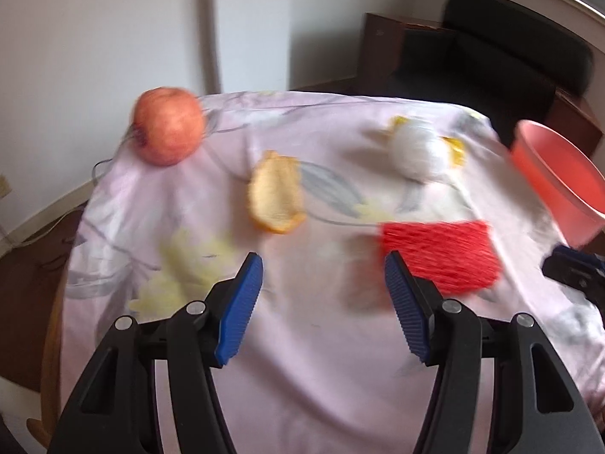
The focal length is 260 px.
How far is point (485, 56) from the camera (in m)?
0.91
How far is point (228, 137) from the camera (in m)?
0.28
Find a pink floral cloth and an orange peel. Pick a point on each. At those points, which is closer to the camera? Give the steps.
Pink floral cloth: at (328, 371), depth ≈ 12.8 cm
Orange peel: at (276, 198), depth ≈ 21.3 cm
Comparison: 12.8 < 21.3
Closer: pink floral cloth
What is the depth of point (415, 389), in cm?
11.9
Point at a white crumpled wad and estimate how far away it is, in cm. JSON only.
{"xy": [417, 151], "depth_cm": 22.8}
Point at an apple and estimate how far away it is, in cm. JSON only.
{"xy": [168, 125], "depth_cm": 20.3}
